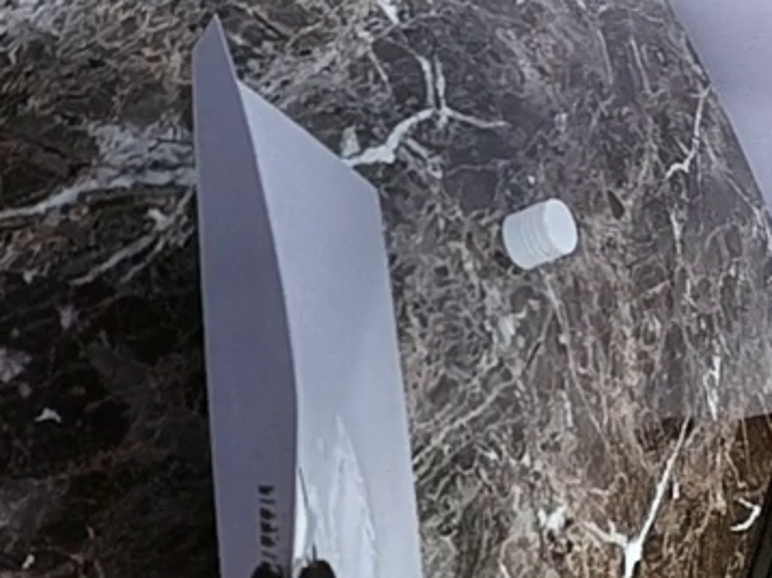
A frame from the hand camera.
Operator: Any idea how wide the small white cap at column 538, row 234 is? Report lengths in inches.
Robot: 0.9
Operator: Estimate depth: the small white cap at column 538, row 234. Report lengths in inches.
Robot: 11.0
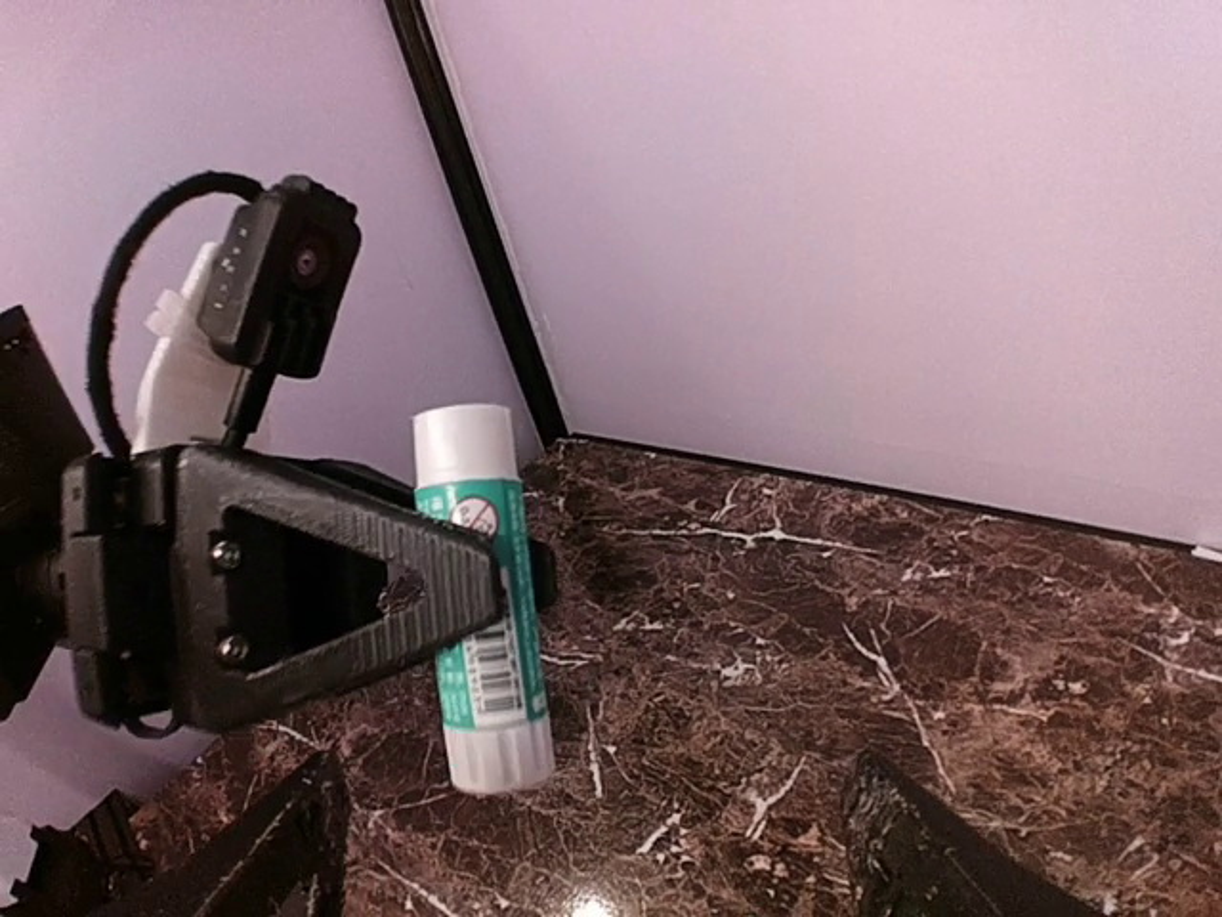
Operator: Any idea how wide the small round white cap at column 464, row 440 is? Report lengths in inches.
Robot: 0.8
Operator: Estimate depth: the small round white cap at column 464, row 440. Report lengths in inches.
Robot: 5.1
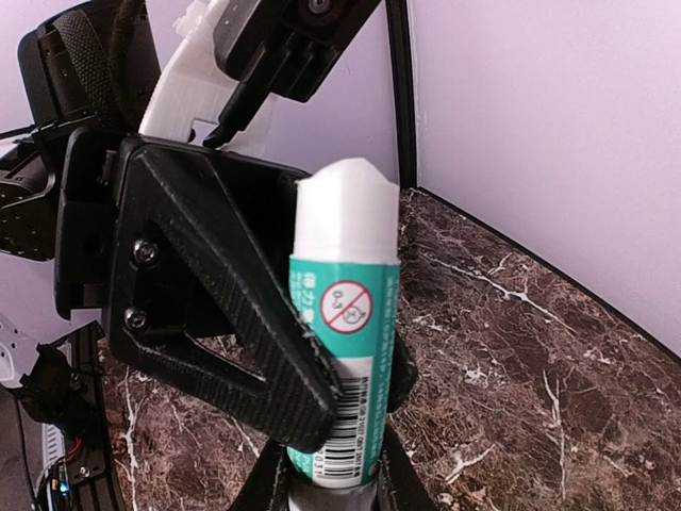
Operator: Estimate depth: the small white cap at column 348, row 202. Report lengths in inches.
Robot: 2.7
